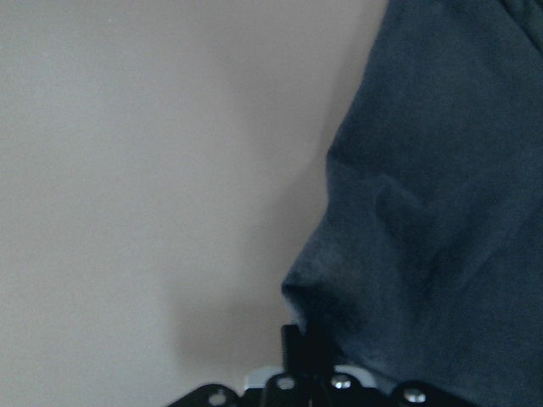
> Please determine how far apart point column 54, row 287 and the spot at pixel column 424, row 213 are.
About 16.6 cm, straight-line.
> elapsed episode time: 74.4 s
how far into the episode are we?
We're 74.4 s into the episode.
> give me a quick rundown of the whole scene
Close-up wrist view of a plain, pale surface with a dark blue piece of cloth covering most of the right side. The cloth has soft folds, and a black gripper with shiny screws shows at the bottom edge, right up against it.
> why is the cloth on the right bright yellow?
It's not yellow, it's dark blue
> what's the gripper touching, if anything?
Looks like the dark blue fabric
